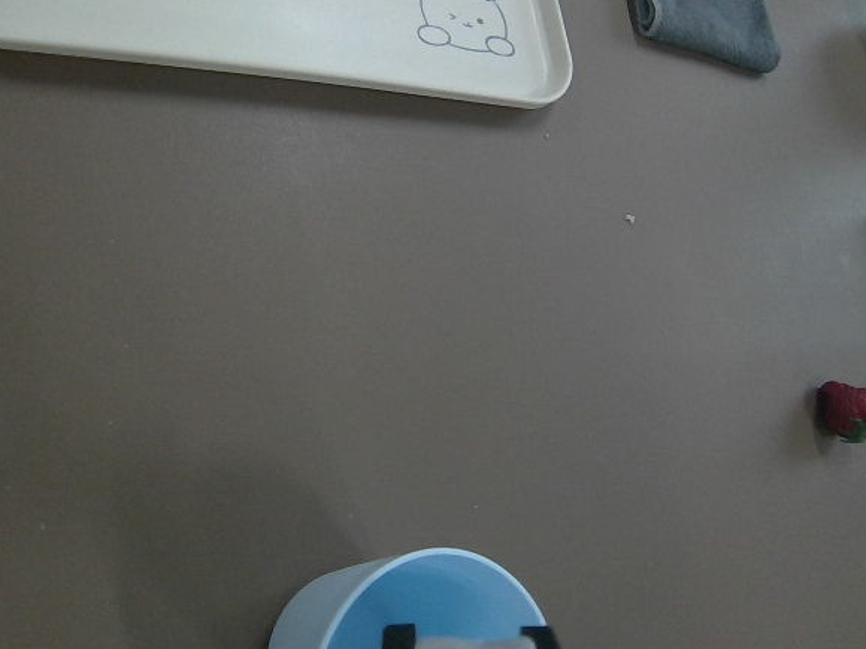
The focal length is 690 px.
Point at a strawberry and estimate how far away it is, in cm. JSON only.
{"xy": [850, 412], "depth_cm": 39.3}
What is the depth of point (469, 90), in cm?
35.2
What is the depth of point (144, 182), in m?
0.276
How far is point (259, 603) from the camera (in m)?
0.250
